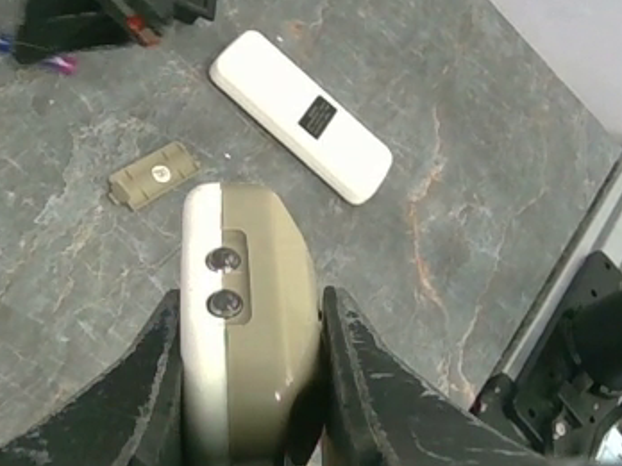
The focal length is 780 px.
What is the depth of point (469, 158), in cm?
60.4
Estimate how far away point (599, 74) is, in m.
0.754
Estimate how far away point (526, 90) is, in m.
0.699
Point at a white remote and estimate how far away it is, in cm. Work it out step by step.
Location: (256, 74)
Edges: (227, 49), (379, 185)
Apparent size = √((379 - 227)² + (185 - 49)²) = 204 px
Physical size ≈ 13.3 cm
Distance = focal length × physical size / apparent size = 780 × 13.3 / 204 = 50.9 cm
